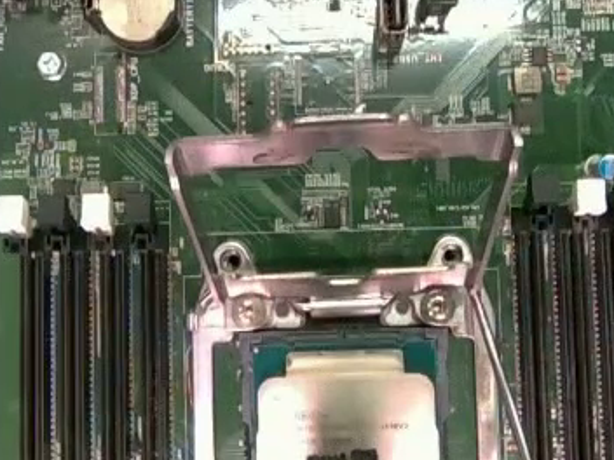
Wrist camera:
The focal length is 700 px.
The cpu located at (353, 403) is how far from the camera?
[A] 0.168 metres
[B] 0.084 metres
[A] 0.168 metres
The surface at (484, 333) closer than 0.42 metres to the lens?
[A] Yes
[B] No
[A] Yes
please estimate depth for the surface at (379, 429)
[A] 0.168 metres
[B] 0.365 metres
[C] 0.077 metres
[A] 0.168 metres
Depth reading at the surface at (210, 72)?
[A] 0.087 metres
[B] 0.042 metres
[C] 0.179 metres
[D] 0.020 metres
[C] 0.179 metres
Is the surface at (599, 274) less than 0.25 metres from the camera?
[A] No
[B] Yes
[B] Yes
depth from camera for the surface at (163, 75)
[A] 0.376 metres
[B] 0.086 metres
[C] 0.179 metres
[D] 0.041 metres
[C] 0.179 metres
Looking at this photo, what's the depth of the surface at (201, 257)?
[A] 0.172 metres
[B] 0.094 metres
[A] 0.172 metres
